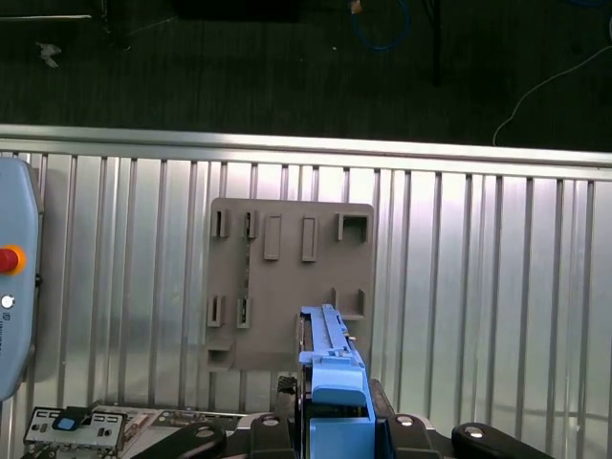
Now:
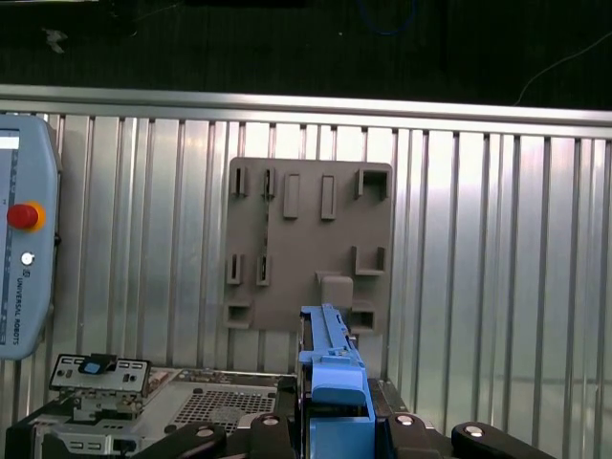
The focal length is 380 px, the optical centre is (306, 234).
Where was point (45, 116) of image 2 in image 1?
[27, 155]
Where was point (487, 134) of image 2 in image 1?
[469, 174]
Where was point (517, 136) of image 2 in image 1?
[499, 176]
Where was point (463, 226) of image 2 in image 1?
[444, 267]
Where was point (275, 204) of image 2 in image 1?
[256, 245]
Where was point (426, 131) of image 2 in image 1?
[409, 171]
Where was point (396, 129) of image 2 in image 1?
[378, 169]
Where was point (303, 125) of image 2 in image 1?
[285, 165]
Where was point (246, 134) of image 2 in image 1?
[227, 174]
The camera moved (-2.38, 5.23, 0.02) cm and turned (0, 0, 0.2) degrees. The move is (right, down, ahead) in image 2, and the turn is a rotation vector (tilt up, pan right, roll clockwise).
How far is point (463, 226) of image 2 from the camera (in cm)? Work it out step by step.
Match in image 1: (444, 267)
Lens distortion: small
Corrected for the turn = (444, 267) rotated by (0, 0, -0.2) degrees = (444, 267)
Disparity in y = 267 - 226 = 41 px
Pixels from centre = 267 - 234 = 33 px
Depth = (focal length * move down - pixels from centre * move ahead) / disparity = (380 * 5.23 - 33 * 0.02) / 41 = (1987.4 - 0.66) / 41 = 1986.74 / 41 = 48.5 cm
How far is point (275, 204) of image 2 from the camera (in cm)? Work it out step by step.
Match in image 1: (256, 245)
Lens distortion: small
Corrected for the turn = (256, 245) rotated by (0, 0, -0.2) degrees = (256, 245)
Disparity in y = 245 - 204 = 41 px
Pixels from centre = 245 - 234 = 11 px
Depth = (focal length * move down - pixels from centre * move ahead) / disparity = (380 * 5.23 - 11 * 0.02) / 41 = (1987.4 - 0.22) / 41 = 1987.18 / 41 = 48.5 cm
